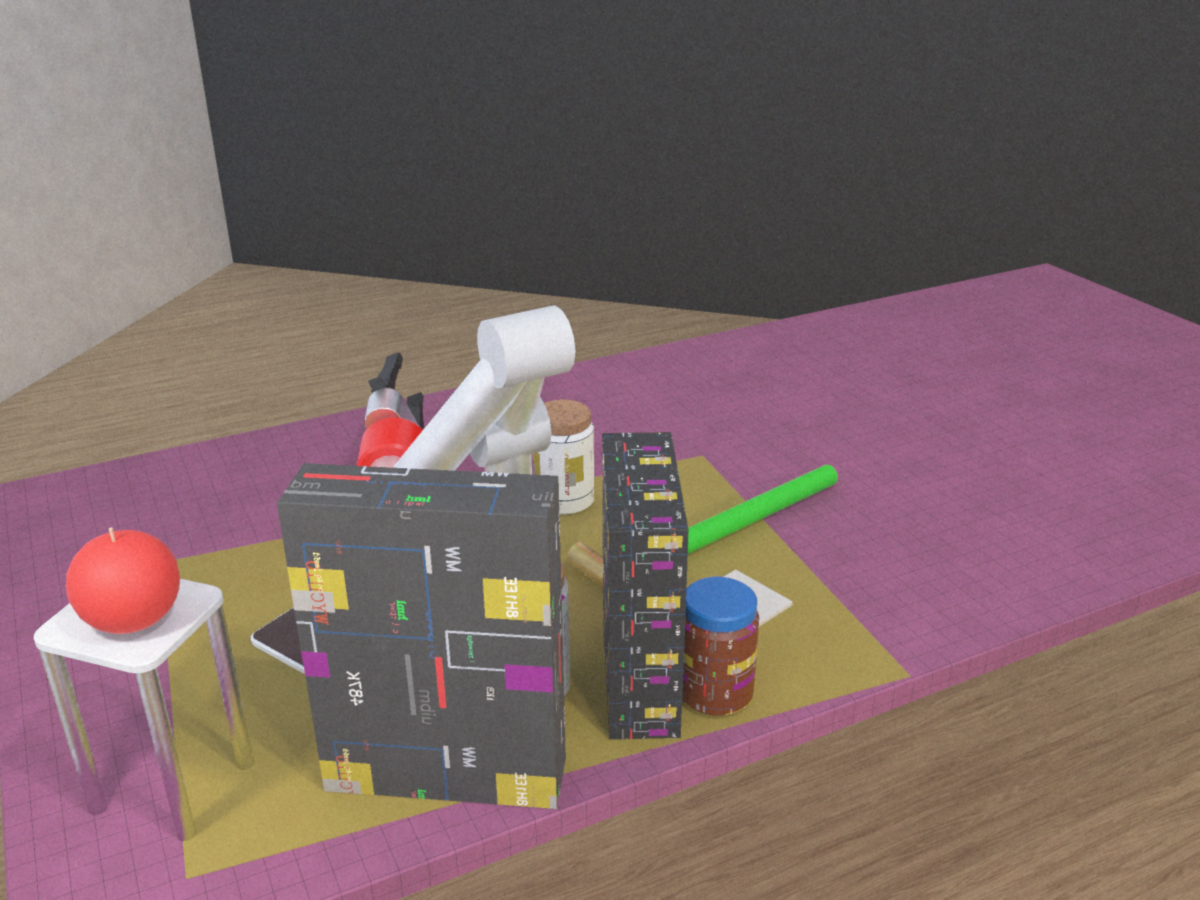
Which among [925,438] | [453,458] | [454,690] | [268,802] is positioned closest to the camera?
[454,690]

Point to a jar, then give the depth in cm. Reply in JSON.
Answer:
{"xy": [720, 645], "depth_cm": 95.5}

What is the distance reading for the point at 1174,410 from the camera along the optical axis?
150.3 cm

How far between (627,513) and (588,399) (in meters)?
0.66

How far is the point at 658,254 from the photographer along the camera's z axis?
13.339 feet

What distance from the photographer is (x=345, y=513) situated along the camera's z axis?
0.79 m

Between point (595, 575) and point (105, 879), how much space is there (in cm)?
51.0

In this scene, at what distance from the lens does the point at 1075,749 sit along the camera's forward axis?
86.29 inches

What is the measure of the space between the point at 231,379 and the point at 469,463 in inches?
97.71

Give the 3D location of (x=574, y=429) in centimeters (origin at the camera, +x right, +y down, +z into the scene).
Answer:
(-2.7, -2.2, 123.3)

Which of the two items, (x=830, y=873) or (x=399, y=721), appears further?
(x=830, y=873)

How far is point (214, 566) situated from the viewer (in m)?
1.20

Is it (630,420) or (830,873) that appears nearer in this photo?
(630,420)

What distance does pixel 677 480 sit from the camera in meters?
0.94

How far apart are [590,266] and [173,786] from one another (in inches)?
135.56

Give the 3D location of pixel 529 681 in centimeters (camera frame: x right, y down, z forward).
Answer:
(-5.2, 17.0, 84.6)

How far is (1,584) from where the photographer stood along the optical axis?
3.860 ft

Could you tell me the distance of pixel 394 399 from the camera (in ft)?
4.16
